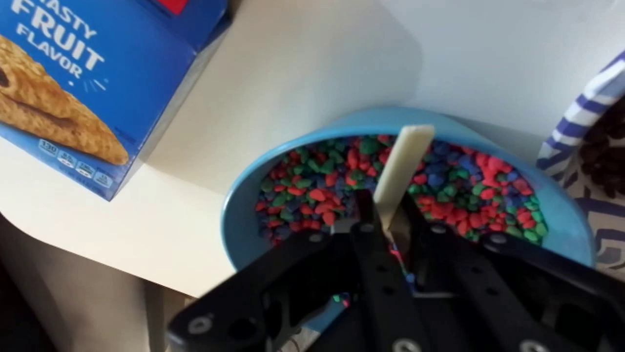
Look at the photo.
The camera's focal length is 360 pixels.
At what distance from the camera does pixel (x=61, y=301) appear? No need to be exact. About 122 cm from the camera.
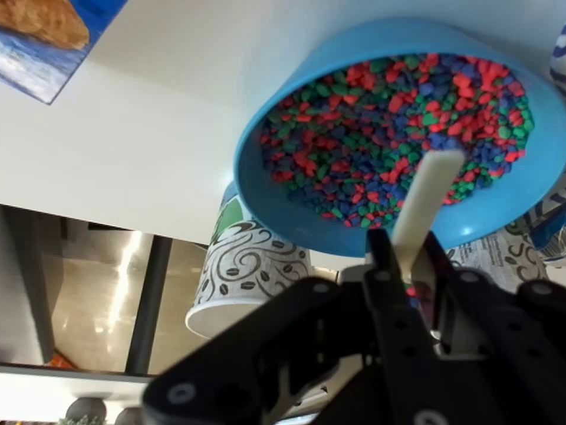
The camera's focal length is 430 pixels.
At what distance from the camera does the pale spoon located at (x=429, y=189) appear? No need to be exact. About 13 cm from the camera.
